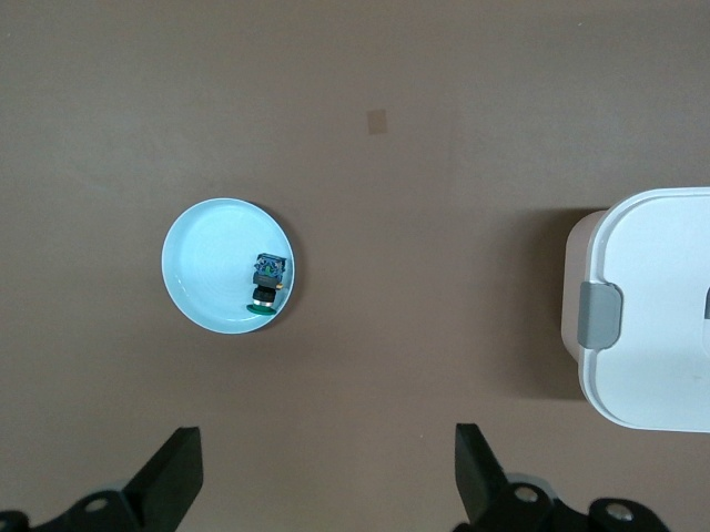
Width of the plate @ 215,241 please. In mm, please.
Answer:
Side to side, the width of the plate @ 215,241 is about 185 mm.
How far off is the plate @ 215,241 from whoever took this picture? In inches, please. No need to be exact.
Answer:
The camera is separated from the plate @ 215,241 by 23 in.
